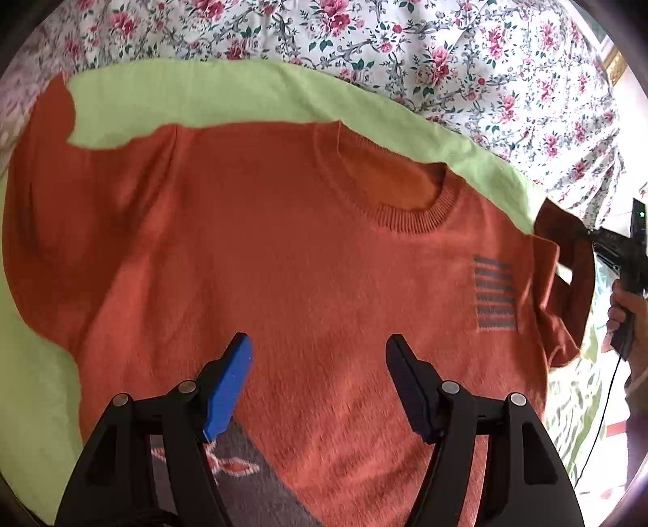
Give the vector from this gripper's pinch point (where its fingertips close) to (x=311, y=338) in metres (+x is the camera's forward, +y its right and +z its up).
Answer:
(0.044, -0.006, -0.012)

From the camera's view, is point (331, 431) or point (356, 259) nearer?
point (331, 431)

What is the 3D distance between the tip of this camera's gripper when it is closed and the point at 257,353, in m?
0.055

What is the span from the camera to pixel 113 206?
136 millimetres

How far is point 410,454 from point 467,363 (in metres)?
0.098

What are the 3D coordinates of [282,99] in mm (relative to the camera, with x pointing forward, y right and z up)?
(227, -42, 192)

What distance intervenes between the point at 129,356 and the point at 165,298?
5.2 centimetres

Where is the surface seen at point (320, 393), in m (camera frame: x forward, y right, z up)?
(0.163, 0.000, -0.086)

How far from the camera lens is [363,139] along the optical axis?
0.785 feet

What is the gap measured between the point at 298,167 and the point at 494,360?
0.879 feet

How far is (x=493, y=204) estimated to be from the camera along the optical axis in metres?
0.268

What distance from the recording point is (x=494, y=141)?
0.997ft

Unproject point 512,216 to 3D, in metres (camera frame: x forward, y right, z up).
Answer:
(0.280, 0.282, 0.082)

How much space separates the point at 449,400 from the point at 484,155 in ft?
1.292

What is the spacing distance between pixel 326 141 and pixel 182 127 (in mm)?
136

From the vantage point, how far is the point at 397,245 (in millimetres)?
220

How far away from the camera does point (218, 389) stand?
71mm

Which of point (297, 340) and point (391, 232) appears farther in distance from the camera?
point (391, 232)

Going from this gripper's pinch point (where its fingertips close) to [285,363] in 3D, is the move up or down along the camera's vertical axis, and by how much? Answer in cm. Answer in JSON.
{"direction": "down", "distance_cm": 2.7}

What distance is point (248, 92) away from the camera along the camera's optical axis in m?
0.217

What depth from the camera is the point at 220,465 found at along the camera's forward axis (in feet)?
0.410

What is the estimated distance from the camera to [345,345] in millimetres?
179

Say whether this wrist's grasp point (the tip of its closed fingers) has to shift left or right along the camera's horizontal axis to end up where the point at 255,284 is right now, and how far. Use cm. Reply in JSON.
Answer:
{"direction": "left", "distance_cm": 4.6}

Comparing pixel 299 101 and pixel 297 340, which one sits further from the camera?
pixel 299 101

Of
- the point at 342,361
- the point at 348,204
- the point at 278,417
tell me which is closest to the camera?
the point at 278,417

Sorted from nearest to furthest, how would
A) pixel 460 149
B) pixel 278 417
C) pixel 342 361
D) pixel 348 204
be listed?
pixel 278 417 < pixel 342 361 < pixel 348 204 < pixel 460 149

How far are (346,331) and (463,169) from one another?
0.945 ft
